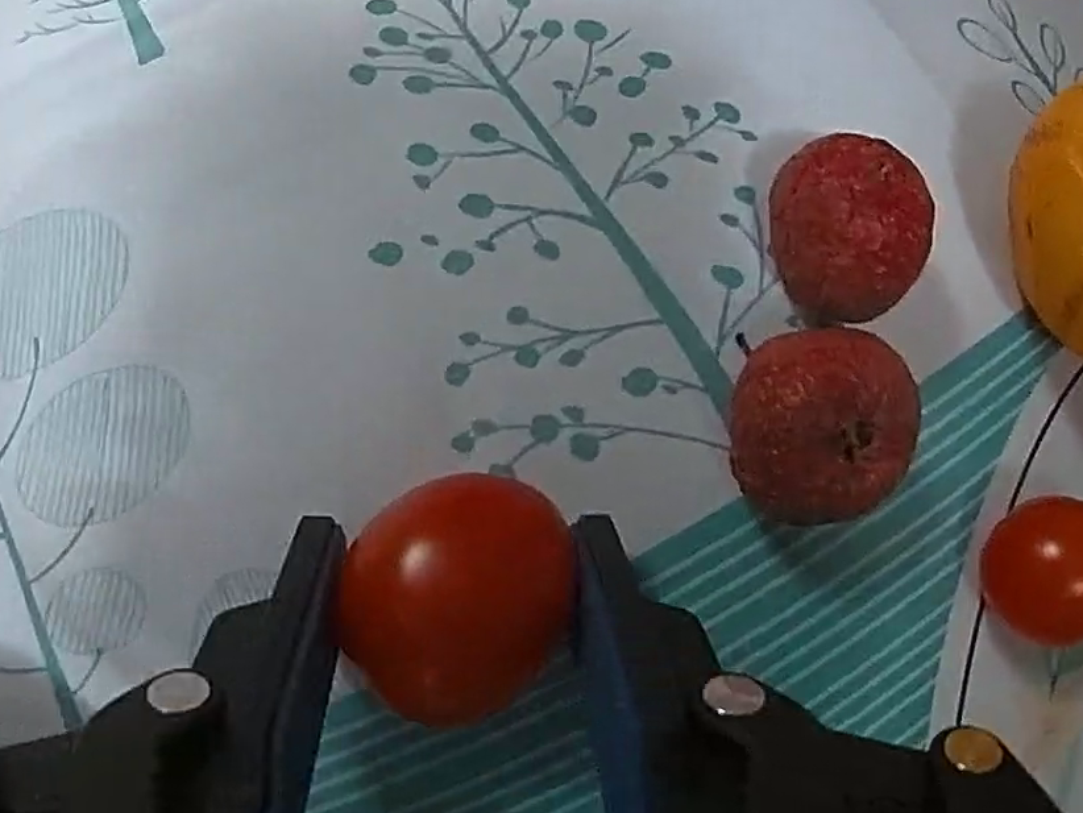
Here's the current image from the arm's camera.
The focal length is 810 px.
> So how far is the worktop near (237, 0) from the red tomato near (455, 596), in mm? Spell it out.
one hundred thirty-two millimetres
> width check, the red tomato vs 70 millimetres: is it wider
Answer yes or no.
no
> Work out whether the worktop or the red tomato is the more distant one.
the worktop
